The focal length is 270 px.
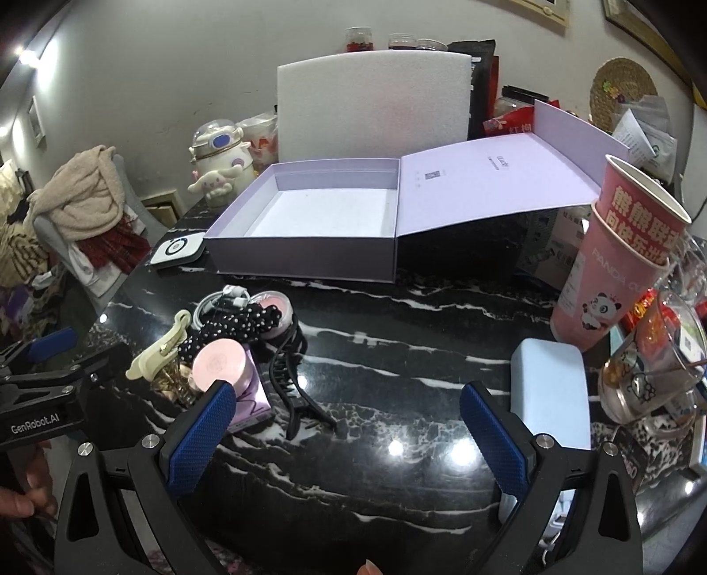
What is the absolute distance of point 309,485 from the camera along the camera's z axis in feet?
0.532

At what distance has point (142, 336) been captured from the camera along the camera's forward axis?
0.874 ft

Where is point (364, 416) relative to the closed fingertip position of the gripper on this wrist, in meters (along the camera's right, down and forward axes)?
(0.011, 0.050, 0.066)

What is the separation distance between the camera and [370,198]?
40.2 centimetres

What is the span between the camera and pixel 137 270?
0.363 meters

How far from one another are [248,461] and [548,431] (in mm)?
225

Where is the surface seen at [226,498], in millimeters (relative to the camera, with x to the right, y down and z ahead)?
(-93, 150, 154)

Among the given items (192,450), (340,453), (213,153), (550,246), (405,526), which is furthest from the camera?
(213,153)

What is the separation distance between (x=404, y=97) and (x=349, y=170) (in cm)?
15.5

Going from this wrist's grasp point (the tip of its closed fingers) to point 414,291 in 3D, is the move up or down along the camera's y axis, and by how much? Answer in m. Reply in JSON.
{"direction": "up", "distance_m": 0.047}

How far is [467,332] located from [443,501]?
0.149 metres

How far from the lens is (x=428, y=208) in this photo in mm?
245

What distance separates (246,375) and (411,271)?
0.198 metres

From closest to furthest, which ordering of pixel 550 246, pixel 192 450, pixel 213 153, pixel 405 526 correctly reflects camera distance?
pixel 192 450
pixel 405 526
pixel 550 246
pixel 213 153

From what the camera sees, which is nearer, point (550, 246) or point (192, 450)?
point (192, 450)

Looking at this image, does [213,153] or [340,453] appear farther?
[213,153]

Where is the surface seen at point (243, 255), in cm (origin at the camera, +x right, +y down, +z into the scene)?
(-12.0, -5.3, 29.1)

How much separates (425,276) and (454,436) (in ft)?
0.555

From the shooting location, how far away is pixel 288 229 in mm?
365

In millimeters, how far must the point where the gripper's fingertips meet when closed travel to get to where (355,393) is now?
87

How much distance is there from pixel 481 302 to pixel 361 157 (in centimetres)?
31.4

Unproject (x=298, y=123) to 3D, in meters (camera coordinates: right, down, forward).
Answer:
(-0.091, -0.327, 0.415)

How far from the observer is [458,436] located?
0.175 meters

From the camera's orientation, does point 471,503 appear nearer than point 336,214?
Yes

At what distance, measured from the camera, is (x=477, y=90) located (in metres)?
0.274

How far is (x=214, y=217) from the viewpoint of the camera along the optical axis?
43.1 cm

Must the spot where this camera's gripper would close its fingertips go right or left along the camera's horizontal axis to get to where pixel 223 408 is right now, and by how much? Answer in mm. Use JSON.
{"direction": "left", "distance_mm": 51}
